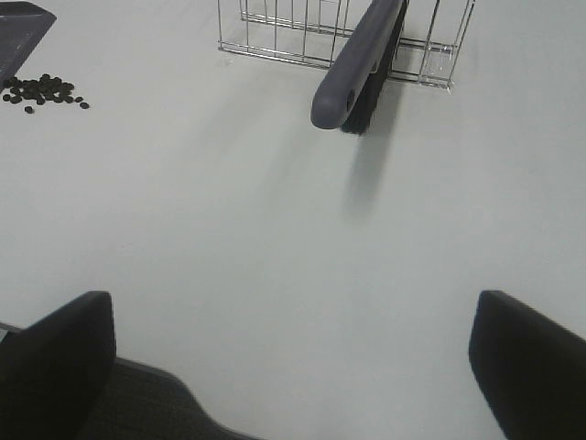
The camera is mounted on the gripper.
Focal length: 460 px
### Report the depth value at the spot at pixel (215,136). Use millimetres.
Roughly 494 mm.

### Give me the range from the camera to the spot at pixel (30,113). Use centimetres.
Roughly 50.3 cm.

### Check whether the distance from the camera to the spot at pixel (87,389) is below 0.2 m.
Yes.

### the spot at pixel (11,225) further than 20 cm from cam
Yes.

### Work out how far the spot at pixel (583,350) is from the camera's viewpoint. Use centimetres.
Roughly 8.8 cm.

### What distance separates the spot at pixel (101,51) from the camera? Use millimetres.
Roughly 579 mm.

